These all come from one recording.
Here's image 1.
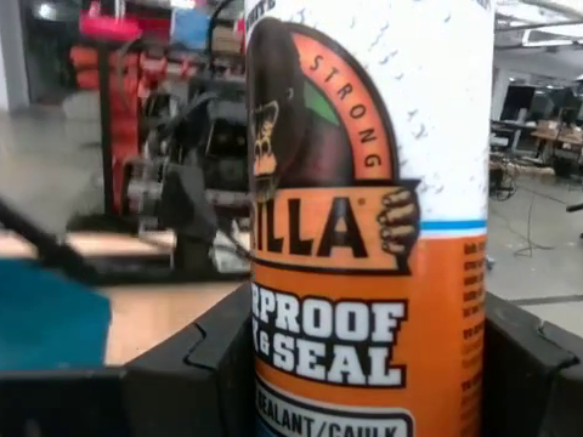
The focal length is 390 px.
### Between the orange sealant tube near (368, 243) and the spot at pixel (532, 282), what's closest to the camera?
the orange sealant tube near (368, 243)

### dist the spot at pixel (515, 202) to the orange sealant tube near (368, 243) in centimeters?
507.4 centimeters

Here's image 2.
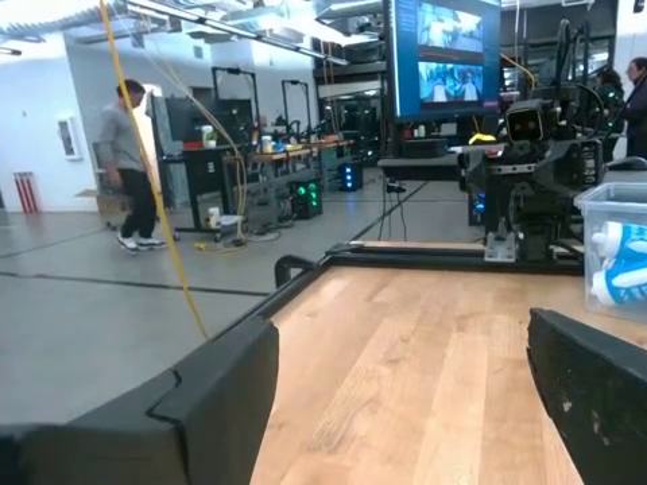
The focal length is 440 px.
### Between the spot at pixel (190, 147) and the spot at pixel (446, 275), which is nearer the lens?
the spot at pixel (446, 275)

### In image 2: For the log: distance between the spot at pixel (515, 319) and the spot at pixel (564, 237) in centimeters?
24.2 centimeters

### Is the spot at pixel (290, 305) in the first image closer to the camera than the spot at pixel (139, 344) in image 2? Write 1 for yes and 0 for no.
1

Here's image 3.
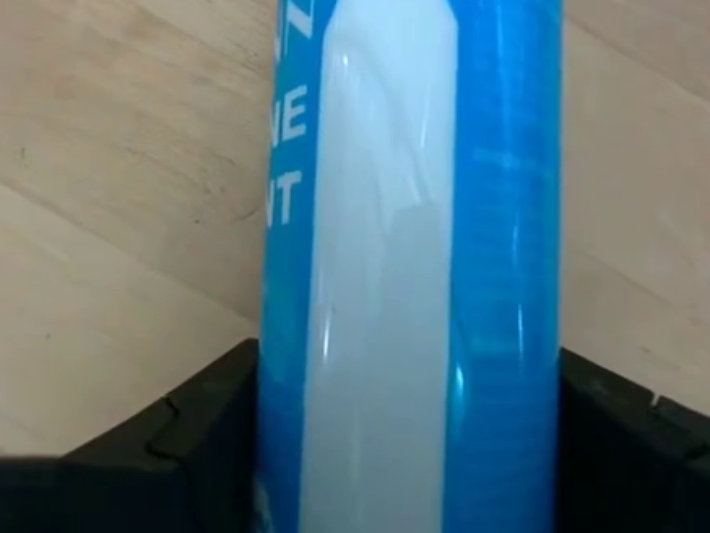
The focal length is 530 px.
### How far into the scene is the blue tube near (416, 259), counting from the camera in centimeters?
7.2 centimeters

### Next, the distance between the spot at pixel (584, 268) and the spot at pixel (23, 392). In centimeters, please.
11.8 centimeters

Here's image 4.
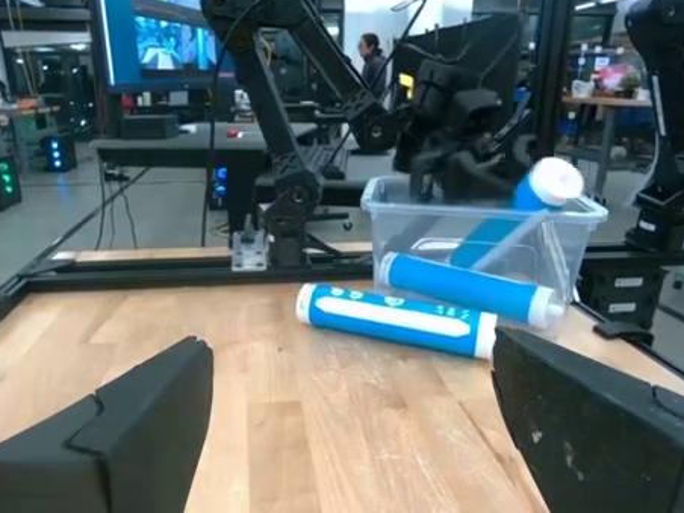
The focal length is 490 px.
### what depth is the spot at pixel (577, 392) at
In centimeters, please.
7.9 centimeters

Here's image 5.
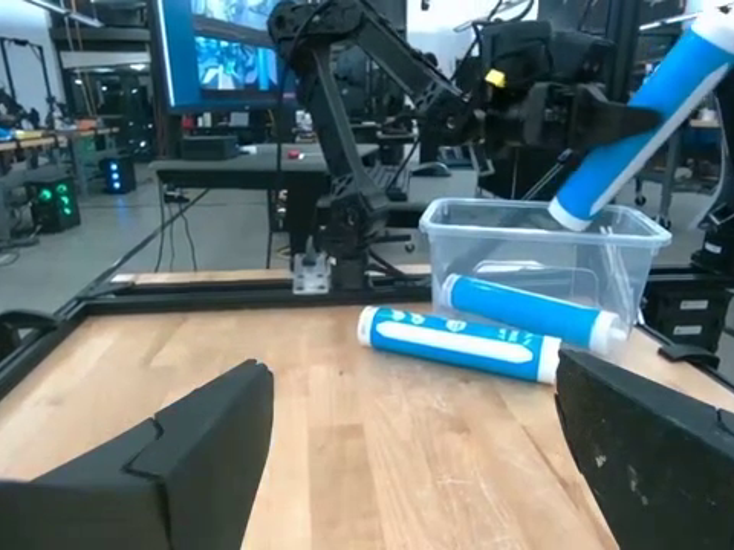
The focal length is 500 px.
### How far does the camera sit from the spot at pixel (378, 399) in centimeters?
47.6 centimeters

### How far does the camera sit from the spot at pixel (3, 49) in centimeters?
449.4 centimeters

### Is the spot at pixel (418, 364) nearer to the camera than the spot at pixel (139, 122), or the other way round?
the spot at pixel (418, 364)

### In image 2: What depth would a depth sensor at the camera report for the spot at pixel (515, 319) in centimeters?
53.6 centimeters

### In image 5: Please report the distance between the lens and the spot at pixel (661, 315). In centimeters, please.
73.9 centimeters

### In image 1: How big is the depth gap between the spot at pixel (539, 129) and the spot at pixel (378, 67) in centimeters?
498.1 centimeters

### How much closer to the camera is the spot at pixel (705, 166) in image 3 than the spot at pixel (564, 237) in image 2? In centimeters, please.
57.0 centimeters

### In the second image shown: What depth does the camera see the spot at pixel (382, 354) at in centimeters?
48.7 centimeters

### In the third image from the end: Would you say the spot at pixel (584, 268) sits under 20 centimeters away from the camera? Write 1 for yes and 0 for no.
1

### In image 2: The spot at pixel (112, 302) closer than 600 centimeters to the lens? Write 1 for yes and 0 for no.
1

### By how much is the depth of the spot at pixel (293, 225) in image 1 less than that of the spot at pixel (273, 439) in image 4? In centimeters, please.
32.1 centimeters

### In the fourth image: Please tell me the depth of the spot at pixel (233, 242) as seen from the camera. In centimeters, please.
73.3 centimeters

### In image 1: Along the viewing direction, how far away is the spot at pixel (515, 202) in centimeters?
439.9 centimeters

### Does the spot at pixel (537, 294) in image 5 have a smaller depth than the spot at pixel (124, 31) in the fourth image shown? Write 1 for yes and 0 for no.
1

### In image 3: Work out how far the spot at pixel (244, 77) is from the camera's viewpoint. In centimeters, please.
10.8 centimeters

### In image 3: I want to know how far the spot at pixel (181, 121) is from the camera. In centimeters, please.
10.6 centimeters

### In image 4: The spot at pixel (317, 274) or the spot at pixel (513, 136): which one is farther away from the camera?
the spot at pixel (317, 274)

